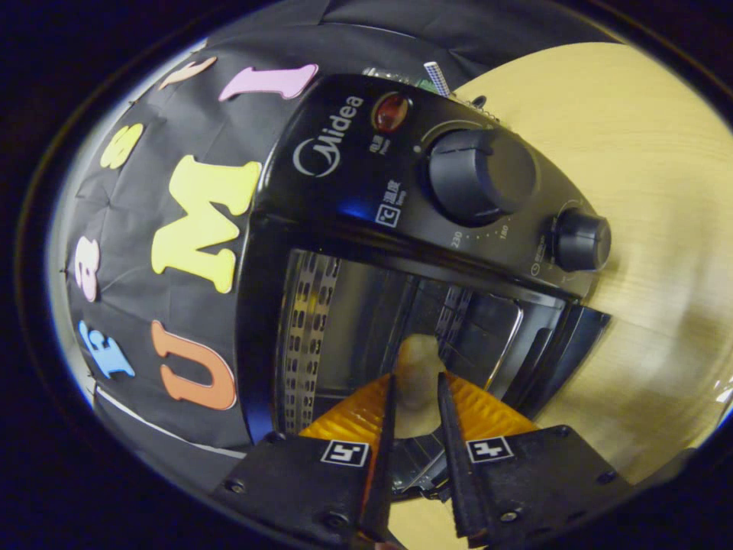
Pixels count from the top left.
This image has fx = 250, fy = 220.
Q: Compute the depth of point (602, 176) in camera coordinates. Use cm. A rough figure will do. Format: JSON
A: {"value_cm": 11}
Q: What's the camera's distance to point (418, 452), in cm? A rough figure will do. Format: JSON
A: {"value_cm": 16}
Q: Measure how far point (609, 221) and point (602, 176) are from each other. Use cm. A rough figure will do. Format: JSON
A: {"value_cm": 5}
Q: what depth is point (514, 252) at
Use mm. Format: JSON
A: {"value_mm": 84}
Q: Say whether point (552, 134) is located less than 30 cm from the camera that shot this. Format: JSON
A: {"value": true}
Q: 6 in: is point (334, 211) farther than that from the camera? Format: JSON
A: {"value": false}
